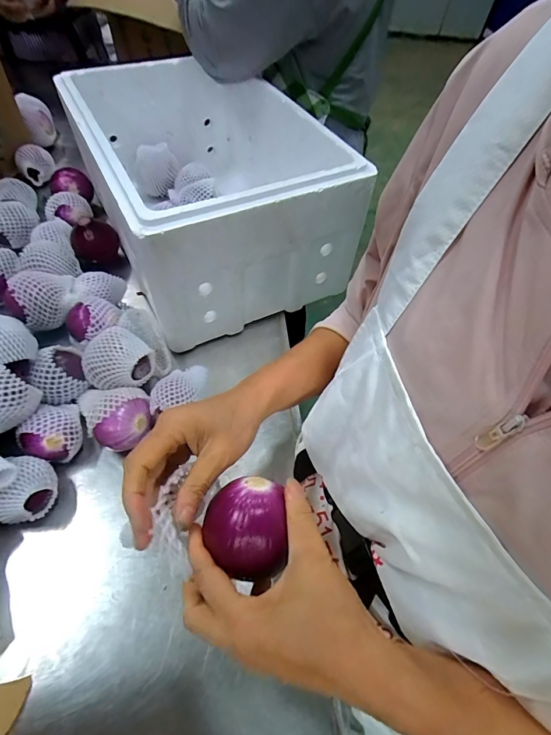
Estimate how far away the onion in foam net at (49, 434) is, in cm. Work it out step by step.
Endpoints: (15, 433), (83, 433)
Actual span ≈ 9.2 cm
Apparent span = 83 − 15 = 68 px
Focal length ≈ 380 px
Depth = focal length × actual span / apparent span = 380 × 9.2 / 68 = 51.4 cm
